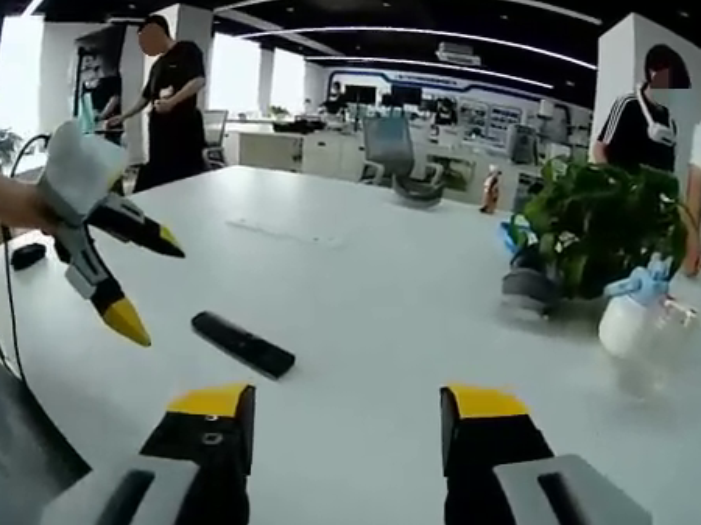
Of the surface at (91, 173) and the surface at (438, 346), which is a longer way from the camera?
=> The surface at (438, 346)
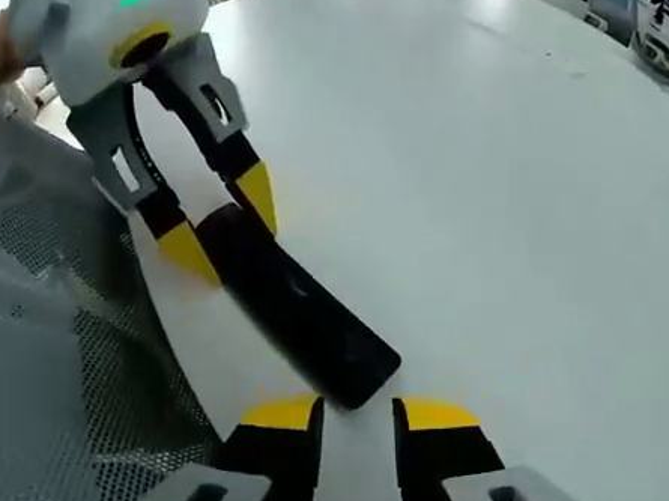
Of the surface at (363, 48) and the surface at (250, 483), which is a longer way from the camera?
=> The surface at (363, 48)
